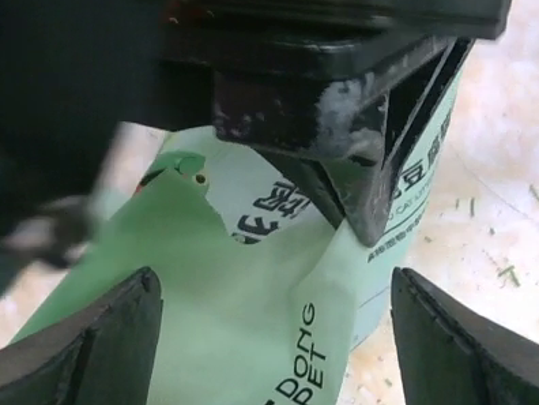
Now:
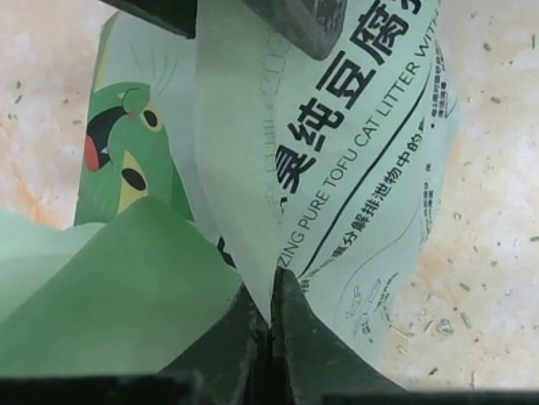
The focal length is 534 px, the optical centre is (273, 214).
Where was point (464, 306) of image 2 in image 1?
[386, 399]
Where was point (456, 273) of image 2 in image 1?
[383, 369]
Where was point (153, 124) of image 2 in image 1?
[200, 182]
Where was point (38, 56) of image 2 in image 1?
hidden
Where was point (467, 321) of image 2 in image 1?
out of view
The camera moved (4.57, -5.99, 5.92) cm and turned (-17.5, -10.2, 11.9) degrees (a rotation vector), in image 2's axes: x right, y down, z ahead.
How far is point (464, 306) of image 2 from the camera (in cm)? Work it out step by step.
In image 1: (386, 399)
Lens distortion: small
With the camera's turn undone = (386, 399) rotated by (17.5, 10.2, -11.9) degrees = (502, 198)
Shift in y = 198 - 306 = -108 px
Pixels from centre = 198 - 214 = -16 px
Depth = (focal length · move down - pixels from centre · move ahead) / shift = (534 · (-5.99) - (-16) · 5.92) / (-108) = (-3198.66 - (-94.72)) / (-108) = -3103.94 / (-108) = 28.7 cm
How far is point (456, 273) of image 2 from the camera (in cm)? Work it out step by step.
In image 1: (383, 369)
Lens distortion: small
With the camera's turn undone = (383, 369) rotated by (17.5, 10.2, -11.9) degrees = (495, 170)
Shift in y = 170 - 273 = -103 px
Pixels from centre = 170 - 214 = -44 px
Depth = (focal length · move down - pixels from centre · move ahead) / shift = (534 · (-5.99) - (-44) · 5.92) / (-103) = (-3198.66 - (-260.48)) / (-103) = -2938.18 / (-103) = 28.5 cm
